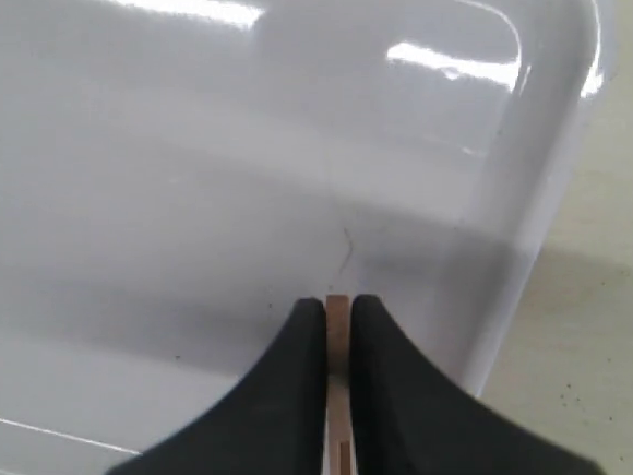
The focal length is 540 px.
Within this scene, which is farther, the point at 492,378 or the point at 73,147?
the point at 492,378

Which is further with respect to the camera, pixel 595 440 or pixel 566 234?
pixel 595 440

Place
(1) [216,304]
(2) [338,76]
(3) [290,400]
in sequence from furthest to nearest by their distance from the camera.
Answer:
1. (1) [216,304]
2. (2) [338,76]
3. (3) [290,400]

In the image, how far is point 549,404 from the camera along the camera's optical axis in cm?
17.3

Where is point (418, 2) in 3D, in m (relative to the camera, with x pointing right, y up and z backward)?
(0.026, 0.059, -0.133)

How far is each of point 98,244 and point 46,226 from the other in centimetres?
1.5

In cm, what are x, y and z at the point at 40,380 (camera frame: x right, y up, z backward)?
(-8.7, -4.5, -17.3)

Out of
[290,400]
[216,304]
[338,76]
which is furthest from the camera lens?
[216,304]

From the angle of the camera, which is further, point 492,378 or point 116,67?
point 492,378

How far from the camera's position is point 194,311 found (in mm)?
164

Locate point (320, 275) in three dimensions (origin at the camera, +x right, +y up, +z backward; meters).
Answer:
(0.001, -0.011, -0.159)

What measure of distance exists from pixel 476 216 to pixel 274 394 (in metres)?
0.094

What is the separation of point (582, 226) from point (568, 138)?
0.091 ft

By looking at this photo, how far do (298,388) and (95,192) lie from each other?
3.94 inches

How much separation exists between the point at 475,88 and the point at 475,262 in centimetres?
4.9

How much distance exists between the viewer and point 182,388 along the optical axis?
0.566 feet

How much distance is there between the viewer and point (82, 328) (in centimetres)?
16.6

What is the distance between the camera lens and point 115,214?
6.06 inches

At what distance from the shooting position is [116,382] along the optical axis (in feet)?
0.566

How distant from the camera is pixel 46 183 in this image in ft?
0.497

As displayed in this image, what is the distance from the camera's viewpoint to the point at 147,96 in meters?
0.143

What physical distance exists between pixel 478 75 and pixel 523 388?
97mm

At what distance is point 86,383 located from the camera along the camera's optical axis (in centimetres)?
17.3
